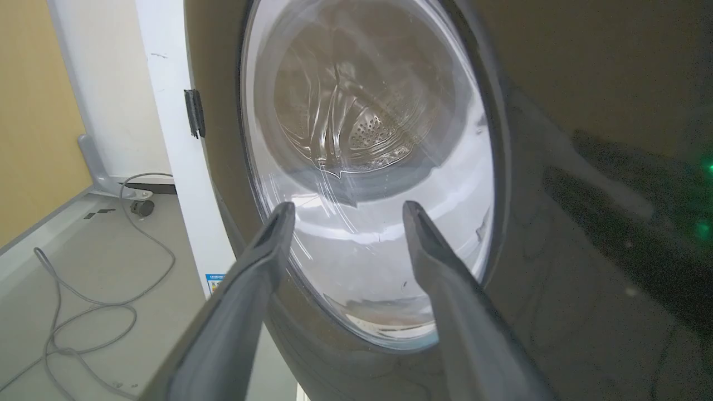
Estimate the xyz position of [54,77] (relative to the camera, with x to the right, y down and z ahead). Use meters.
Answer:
(-0.845, -0.331, 0.722)

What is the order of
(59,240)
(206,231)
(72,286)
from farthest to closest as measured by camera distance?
(59,240) → (72,286) → (206,231)

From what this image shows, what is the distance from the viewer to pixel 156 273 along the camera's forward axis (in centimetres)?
71.4

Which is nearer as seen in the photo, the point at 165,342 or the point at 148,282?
the point at 165,342

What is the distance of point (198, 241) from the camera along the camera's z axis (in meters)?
0.50

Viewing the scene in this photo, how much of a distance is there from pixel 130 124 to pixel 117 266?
46.8 cm

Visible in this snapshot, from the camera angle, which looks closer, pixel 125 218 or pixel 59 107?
pixel 59 107

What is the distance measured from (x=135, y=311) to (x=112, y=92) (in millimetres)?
672

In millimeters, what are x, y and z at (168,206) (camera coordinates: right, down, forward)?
(-654, 49, 960)

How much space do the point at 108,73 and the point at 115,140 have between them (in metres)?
0.22

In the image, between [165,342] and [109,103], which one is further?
[109,103]

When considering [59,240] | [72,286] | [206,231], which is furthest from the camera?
[59,240]

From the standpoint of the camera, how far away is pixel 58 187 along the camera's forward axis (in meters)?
0.77

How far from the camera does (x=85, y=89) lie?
80.6 cm

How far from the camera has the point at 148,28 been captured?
12.89 inches

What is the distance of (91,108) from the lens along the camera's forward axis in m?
0.84

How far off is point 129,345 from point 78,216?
59.6cm

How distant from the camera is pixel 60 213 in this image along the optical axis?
0.80 metres

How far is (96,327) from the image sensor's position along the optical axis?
572mm

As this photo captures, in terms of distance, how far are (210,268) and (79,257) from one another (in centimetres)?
53.3

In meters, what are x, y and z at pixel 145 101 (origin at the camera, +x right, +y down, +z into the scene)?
(-0.659, -0.294, 0.848)

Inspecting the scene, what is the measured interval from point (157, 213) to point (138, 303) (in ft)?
1.29

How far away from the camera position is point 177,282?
695 millimetres
